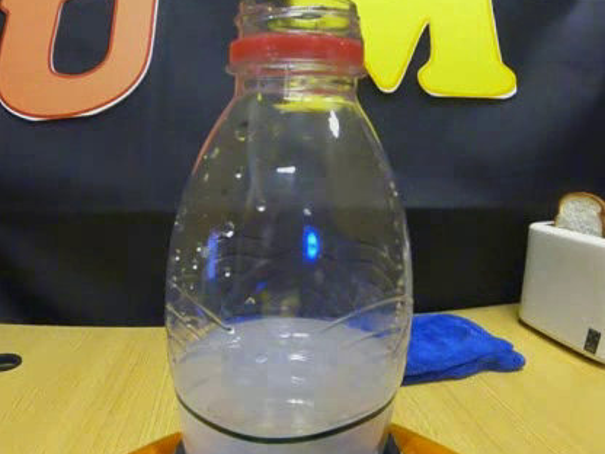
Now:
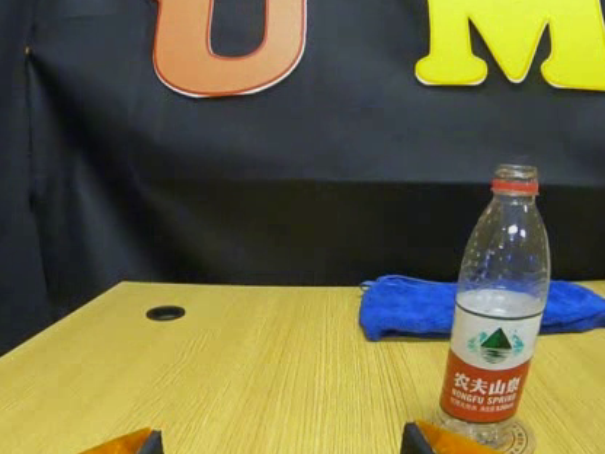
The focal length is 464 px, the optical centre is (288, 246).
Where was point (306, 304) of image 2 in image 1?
[151, 350]
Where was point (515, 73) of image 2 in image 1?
[387, 81]
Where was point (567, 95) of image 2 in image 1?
[447, 104]
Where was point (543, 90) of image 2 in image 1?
[419, 100]
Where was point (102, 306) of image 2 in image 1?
out of view
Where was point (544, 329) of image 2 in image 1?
[411, 379]
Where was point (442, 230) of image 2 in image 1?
hidden
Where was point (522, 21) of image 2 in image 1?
[398, 22]
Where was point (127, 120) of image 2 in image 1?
out of view
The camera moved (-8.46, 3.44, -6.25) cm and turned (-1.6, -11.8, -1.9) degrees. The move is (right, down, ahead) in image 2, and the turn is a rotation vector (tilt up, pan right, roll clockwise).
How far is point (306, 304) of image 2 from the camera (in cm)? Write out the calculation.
In image 1: (151, 350)
Lens distortion: too large to triangulate
Depth ≈ 62.1 cm
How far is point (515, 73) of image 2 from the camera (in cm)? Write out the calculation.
In image 1: (387, 81)
Lens distortion: too large to triangulate
Depth ≈ 58.3 cm
